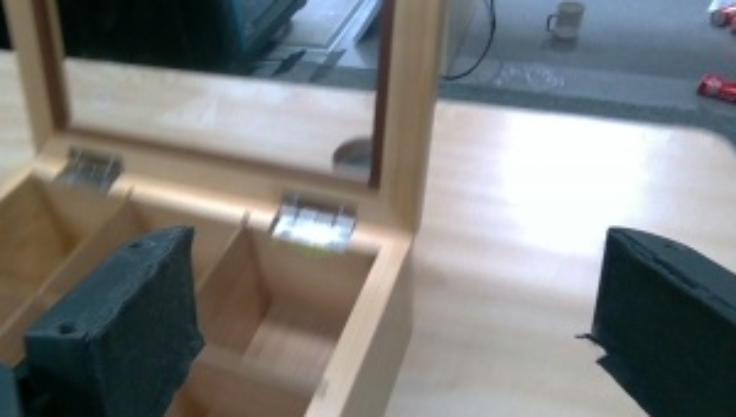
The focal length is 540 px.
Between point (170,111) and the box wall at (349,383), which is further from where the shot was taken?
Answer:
Point (170,111), I'd say.
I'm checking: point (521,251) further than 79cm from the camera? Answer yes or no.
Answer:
no
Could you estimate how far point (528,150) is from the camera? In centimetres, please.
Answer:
I'd say 39.1cm.
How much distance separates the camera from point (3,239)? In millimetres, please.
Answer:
I'd estimate 279mm.
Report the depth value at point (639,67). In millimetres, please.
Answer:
Depth: 1668mm.
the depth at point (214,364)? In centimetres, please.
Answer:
I'd say 20.3cm.
